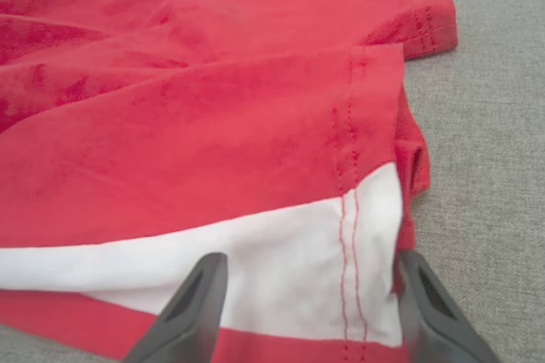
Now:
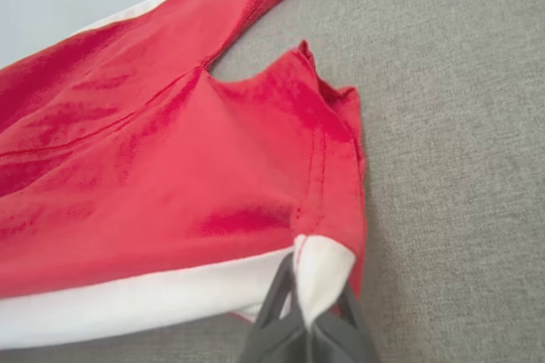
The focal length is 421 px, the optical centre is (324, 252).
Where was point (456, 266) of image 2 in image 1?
out of view
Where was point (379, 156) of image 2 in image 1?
[424, 251]
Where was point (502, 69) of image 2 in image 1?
out of view
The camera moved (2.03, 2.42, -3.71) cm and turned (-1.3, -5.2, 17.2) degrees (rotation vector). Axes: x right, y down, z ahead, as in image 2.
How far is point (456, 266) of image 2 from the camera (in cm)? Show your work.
Match in image 1: out of view, so can't triangulate
Estimated depth ≈ 13.5 cm
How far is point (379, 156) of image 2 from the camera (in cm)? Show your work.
Match in image 1: (424, 251)
Lens distortion: small
With the camera's turn undone = (424, 251) rotated by (1.3, 5.2, -17.2) degrees = (459, 205)
Shift in x = 459 - 379 = 80 px
Pixels from centre = 459 - 324 = 135 px
Depth = (focal length · move right - pixels from centre · move ahead) / shift = (421 · 2.03 - 135 · (-3.71)) / 80 = (854.63 - (-500.85)) / 80 = 1355.48 / 80 = 16.9 cm
